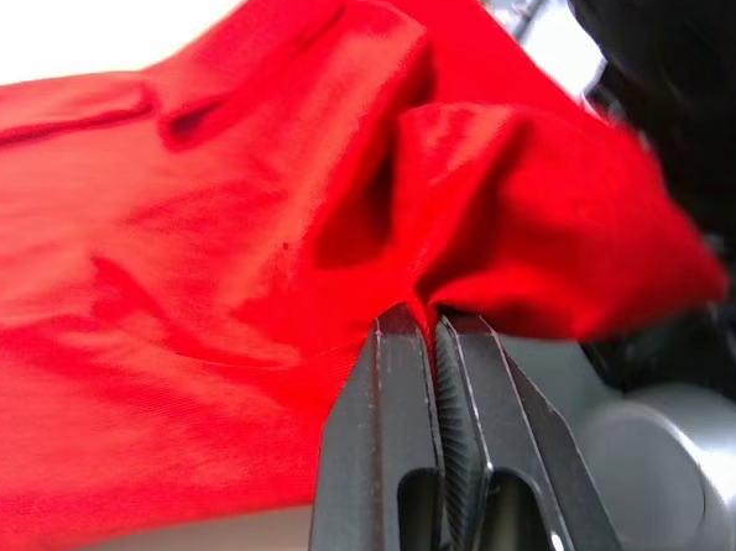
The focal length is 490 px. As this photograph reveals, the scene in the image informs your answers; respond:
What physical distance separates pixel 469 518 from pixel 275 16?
0.599ft

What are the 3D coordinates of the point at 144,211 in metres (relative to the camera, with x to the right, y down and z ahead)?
(-0.080, -0.023, 0.174)

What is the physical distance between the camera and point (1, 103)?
225mm

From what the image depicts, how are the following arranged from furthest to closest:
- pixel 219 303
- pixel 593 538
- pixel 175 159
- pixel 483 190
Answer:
pixel 175 159, pixel 219 303, pixel 483 190, pixel 593 538

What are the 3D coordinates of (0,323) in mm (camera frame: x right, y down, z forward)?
(-117, 15, 154)

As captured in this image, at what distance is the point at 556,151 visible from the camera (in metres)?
0.086

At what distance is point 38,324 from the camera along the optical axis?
15.2 cm

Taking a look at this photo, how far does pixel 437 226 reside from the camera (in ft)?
0.286

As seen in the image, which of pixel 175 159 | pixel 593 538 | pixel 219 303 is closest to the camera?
pixel 593 538

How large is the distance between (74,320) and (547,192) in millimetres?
142

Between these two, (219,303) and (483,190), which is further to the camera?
(219,303)

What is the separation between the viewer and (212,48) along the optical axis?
196 millimetres

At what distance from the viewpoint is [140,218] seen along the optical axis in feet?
0.563

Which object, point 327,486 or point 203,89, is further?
point 203,89

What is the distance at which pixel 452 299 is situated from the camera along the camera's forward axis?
0.083 metres

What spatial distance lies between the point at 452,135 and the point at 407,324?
39 mm

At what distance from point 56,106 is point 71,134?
0.018 m

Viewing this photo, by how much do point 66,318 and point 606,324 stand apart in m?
0.152

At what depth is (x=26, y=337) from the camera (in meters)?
0.149

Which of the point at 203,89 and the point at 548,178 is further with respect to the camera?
the point at 203,89

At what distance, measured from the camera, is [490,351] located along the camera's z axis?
2.89 inches

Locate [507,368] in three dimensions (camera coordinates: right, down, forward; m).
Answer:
(0.020, 0.014, 0.071)
